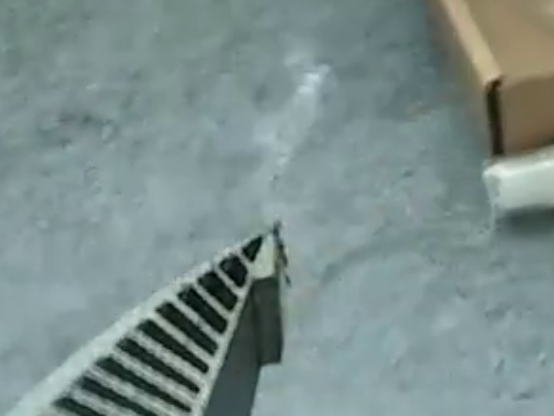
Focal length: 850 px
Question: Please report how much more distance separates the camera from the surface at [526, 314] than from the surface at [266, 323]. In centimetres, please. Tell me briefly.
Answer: Around 10.3 centimeters, I think.

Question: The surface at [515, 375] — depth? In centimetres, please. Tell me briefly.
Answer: 22.0 centimeters.

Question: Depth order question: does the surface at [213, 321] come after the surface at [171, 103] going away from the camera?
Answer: No

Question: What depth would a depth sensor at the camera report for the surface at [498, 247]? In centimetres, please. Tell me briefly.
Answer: 24.2 centimeters from the camera.

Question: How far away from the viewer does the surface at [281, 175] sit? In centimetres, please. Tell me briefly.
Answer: The surface at [281, 175] sits about 27.5 centimeters away.

